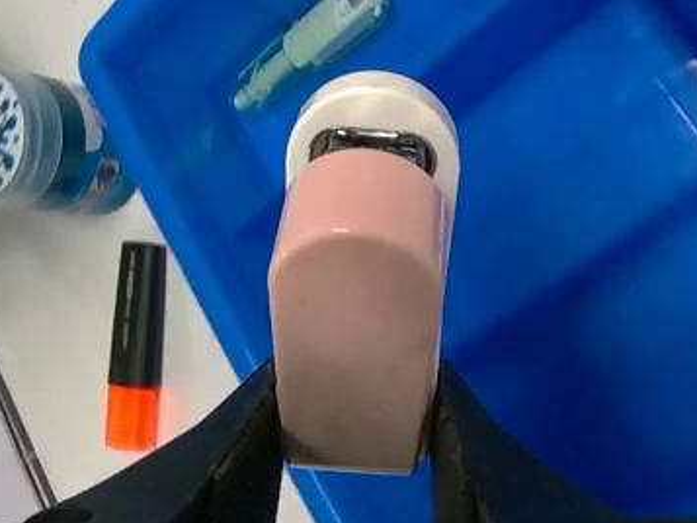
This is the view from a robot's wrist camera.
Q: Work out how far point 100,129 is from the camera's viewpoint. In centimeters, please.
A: 37.6 centimeters
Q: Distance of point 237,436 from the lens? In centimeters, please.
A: 10.3 centimeters
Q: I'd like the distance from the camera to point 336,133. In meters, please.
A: 0.141 meters
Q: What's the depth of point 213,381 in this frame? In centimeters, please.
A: 37.9 centimeters
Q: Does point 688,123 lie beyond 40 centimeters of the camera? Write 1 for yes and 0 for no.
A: 0
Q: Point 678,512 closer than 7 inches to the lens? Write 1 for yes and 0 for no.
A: 0
